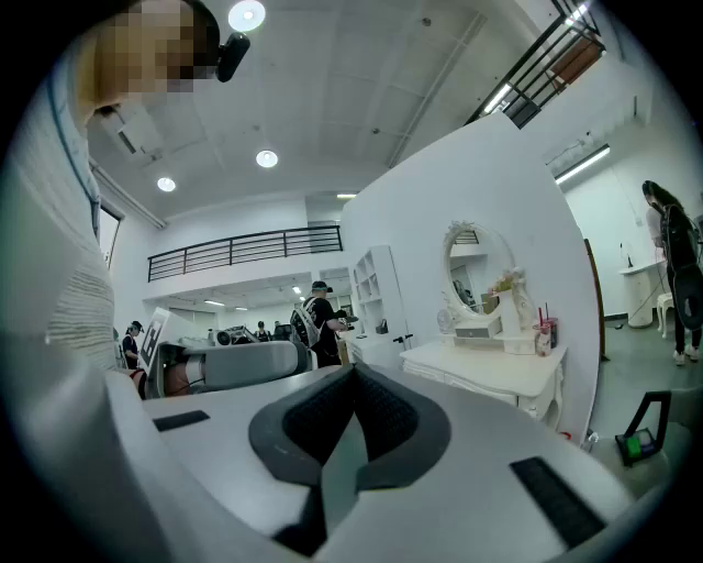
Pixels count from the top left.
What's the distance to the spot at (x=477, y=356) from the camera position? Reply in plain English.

Its depth is about 2.5 ft.

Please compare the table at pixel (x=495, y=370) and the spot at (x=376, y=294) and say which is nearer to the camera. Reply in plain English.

That's the table at pixel (x=495, y=370).

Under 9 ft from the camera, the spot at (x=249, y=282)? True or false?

false

